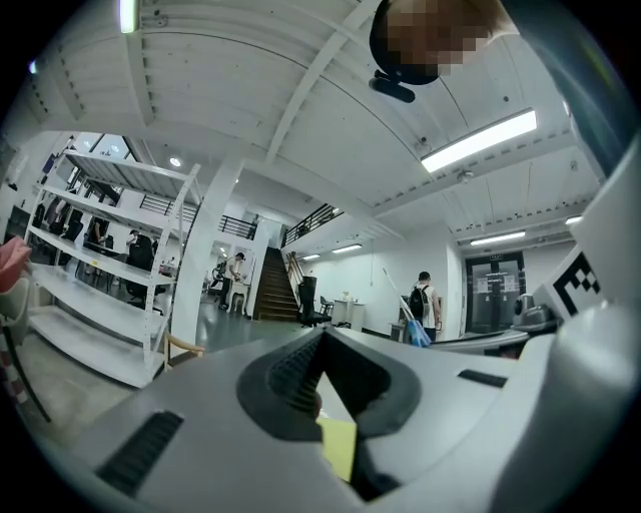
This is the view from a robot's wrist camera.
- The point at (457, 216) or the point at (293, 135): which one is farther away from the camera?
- The point at (457, 216) lies farther out.
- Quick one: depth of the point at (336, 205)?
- Depth: 237 centimeters.
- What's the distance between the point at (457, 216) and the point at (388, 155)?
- That's roughly 203 centimeters.
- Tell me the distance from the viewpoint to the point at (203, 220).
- I'd say 130 centimeters.
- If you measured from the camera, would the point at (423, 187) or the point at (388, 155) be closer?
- The point at (388, 155).
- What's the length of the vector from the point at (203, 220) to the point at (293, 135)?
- approx 137 centimeters
